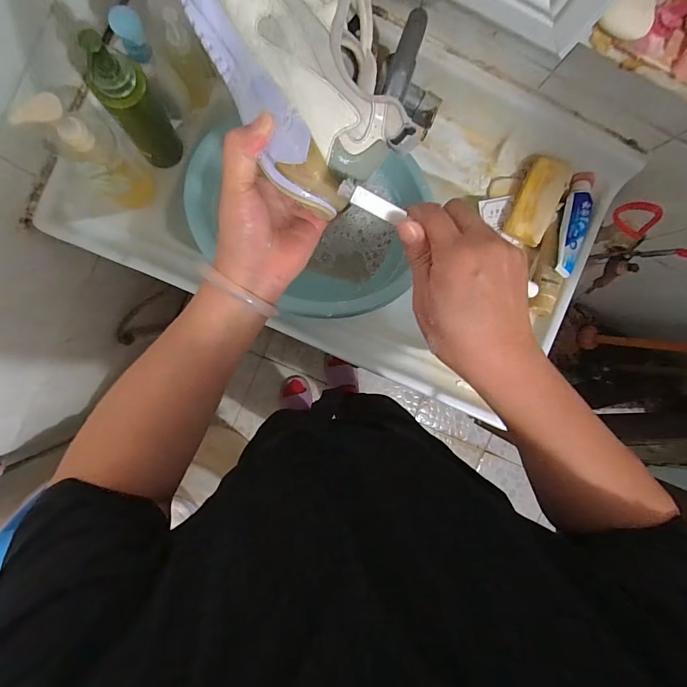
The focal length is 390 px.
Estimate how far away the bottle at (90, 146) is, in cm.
47.4
